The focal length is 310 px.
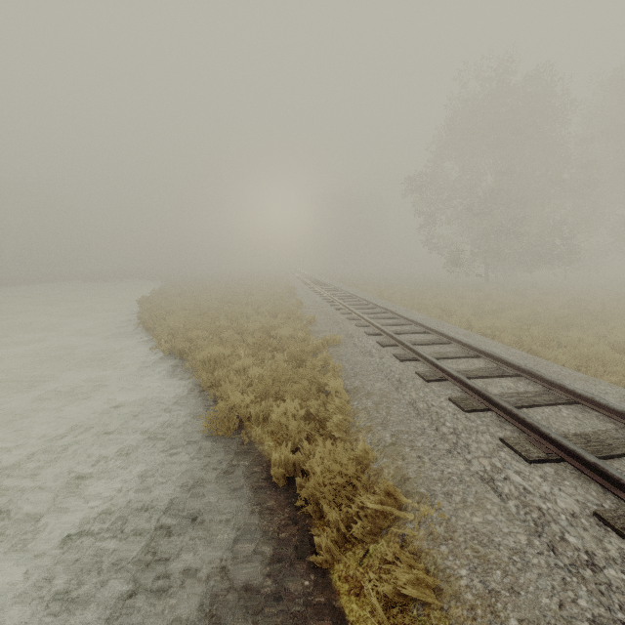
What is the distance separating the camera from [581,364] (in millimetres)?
7617

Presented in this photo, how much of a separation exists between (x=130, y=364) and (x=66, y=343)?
17.2 feet

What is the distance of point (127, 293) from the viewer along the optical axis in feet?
102

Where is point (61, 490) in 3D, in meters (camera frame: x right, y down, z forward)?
(-3.65, 2.59, 4.54)

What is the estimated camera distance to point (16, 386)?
8.51 meters

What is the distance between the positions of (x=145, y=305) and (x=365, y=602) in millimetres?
17955

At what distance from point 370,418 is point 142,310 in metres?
16.2

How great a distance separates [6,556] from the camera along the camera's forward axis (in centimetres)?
356

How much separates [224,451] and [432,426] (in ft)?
11.0

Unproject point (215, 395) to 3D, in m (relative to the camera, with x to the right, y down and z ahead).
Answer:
(-2.22, 1.91, 7.15)

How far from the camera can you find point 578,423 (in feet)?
14.9

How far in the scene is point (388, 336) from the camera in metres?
9.23

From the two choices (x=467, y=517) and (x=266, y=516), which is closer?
(x=467, y=517)

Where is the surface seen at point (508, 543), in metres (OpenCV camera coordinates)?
(1.76, 2.08, 2.81)

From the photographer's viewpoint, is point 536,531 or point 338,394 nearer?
point 536,531

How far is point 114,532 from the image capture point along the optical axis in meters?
3.77

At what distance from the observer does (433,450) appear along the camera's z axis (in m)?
4.16

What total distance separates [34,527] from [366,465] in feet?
14.0

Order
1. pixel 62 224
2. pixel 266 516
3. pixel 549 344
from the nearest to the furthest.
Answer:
pixel 266 516 → pixel 549 344 → pixel 62 224

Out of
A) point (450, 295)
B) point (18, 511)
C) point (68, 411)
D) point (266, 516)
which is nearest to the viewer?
point (266, 516)

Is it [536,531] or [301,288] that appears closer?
[536,531]

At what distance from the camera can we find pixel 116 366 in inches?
376
